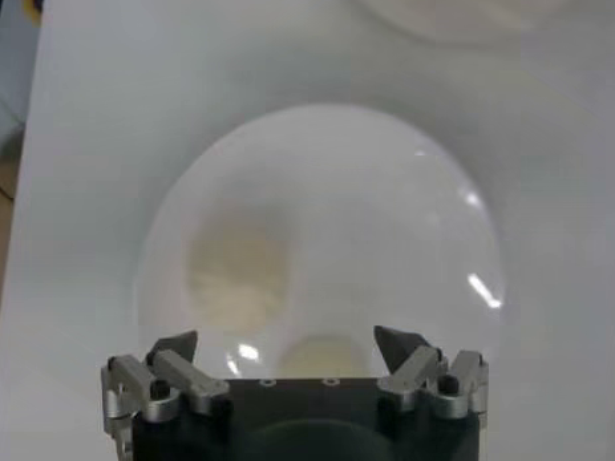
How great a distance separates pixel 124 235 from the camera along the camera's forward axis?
0.33m

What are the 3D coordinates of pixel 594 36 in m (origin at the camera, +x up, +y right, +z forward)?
(0.184, 0.272, 0.442)

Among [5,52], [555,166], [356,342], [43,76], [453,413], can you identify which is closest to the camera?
[453,413]

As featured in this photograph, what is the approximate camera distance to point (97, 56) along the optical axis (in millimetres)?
315

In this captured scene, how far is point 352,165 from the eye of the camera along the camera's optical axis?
1.198 ft

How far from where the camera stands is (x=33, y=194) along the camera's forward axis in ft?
1.01

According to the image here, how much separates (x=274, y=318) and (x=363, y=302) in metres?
0.08

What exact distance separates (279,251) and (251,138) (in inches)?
3.66

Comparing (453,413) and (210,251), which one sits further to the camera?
(210,251)

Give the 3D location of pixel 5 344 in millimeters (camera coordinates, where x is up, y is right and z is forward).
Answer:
(-85, -225, 305)

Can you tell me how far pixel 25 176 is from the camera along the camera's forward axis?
0.999 feet

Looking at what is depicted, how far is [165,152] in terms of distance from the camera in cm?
33.2

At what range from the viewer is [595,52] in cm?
44.3

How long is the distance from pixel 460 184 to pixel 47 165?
330 mm

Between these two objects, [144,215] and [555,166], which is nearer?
[144,215]

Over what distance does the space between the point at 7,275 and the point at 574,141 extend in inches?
20.06

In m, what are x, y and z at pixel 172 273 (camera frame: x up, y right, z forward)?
(-0.032, -0.103, 0.324)

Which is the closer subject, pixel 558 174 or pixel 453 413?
pixel 453 413

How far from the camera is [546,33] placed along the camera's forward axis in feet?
1.40

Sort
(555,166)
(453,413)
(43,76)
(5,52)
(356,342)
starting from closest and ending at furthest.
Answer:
(453,413), (43,76), (356,342), (555,166), (5,52)

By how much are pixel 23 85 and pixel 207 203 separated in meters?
0.65

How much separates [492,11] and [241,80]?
0.23 m

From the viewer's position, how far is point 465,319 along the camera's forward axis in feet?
1.33
